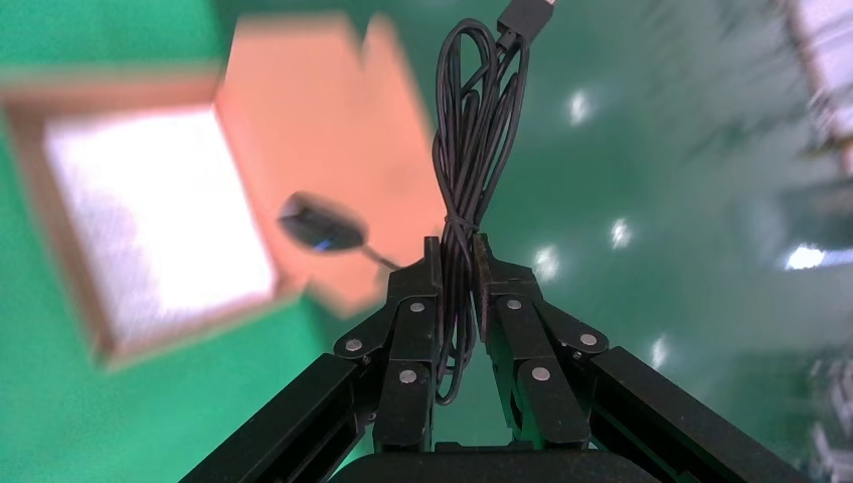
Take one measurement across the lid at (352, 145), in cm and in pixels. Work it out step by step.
True span ≈ 23.1 cm
Edges: (245, 185), (426, 118)
Span in pixels = sqrt((426 - 245)^2 + (185 - 118)^2) = 193 px
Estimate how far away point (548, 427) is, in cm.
7.6
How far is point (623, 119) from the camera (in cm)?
93.1
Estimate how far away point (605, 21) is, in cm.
96.3
